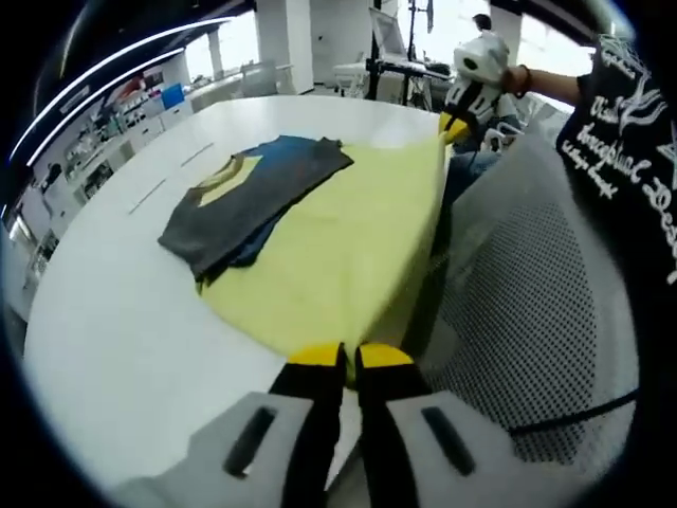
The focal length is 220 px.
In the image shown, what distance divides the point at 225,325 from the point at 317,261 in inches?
4.69

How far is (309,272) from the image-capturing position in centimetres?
22.9

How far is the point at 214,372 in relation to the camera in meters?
0.16

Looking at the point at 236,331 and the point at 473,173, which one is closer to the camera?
the point at 236,331

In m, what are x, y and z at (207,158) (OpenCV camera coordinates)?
(-0.328, -0.212, 0.421)

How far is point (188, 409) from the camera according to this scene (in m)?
0.13

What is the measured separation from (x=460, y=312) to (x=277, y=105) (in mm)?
824

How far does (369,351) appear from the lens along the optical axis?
3.96 inches

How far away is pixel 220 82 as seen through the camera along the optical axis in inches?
89.20

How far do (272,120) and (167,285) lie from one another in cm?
52.8

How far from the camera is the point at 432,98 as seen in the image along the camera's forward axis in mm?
1579

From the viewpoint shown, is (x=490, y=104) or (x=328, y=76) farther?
(x=328, y=76)

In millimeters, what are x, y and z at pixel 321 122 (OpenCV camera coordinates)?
(-66, -321, 503)

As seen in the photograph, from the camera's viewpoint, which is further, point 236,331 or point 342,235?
point 342,235

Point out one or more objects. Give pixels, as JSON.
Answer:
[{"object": "table", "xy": [116, 307]}]

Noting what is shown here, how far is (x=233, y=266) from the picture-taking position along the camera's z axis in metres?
0.23

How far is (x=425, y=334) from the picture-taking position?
18.6 cm

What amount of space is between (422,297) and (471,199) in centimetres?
13.5
